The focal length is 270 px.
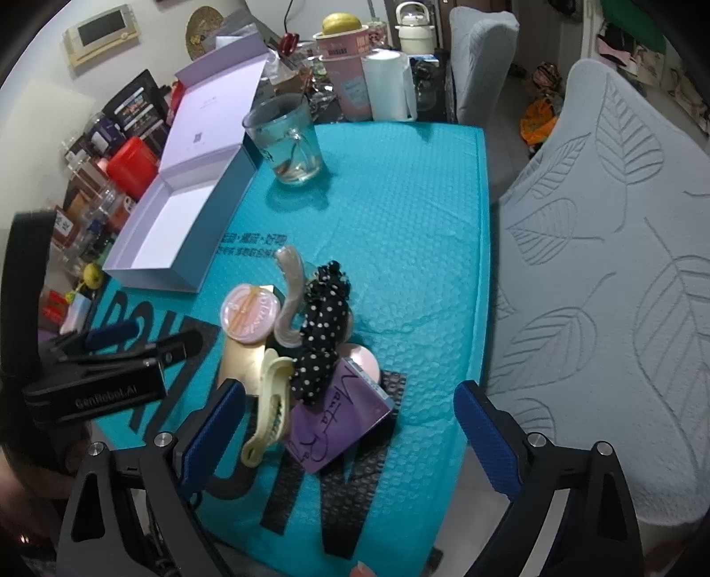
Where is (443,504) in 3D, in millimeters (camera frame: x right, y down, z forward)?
(72, 155, 159)

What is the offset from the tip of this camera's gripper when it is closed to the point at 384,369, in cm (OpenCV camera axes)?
(2.8, 1.9, 9.2)

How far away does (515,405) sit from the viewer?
207 mm

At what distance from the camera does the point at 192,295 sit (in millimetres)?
304

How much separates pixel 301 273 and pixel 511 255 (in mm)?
269

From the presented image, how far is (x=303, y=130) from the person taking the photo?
0.28 m

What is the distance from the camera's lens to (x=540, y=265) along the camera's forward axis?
24.5cm

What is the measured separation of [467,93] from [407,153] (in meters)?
0.24

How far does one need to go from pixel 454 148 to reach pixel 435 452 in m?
0.35

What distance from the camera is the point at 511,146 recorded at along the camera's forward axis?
1276 mm

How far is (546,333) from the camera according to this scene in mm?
205

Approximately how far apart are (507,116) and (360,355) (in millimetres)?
2197

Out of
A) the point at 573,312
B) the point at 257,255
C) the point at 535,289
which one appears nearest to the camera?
the point at 573,312

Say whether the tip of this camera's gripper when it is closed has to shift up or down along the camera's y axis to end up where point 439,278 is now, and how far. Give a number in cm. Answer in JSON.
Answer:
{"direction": "up", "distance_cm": 6.0}

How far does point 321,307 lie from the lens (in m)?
0.19

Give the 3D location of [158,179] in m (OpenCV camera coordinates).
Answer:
(-0.369, -0.239, 0.392)

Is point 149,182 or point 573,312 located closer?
point 573,312

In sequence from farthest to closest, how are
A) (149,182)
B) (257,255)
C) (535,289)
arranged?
(149,182) > (257,255) > (535,289)

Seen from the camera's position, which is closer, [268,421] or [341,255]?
[268,421]

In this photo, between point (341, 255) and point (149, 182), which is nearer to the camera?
point (341, 255)

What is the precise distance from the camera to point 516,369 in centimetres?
22.8

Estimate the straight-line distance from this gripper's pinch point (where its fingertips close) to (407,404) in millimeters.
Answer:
98

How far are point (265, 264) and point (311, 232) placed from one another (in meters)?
0.06

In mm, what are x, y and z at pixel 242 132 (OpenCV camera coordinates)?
(-163, -258, 333)

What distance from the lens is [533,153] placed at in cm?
121.6

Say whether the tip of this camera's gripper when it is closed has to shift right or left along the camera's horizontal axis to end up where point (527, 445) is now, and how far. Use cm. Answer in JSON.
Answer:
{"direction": "right", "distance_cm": 5.4}

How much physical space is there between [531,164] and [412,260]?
0.27m
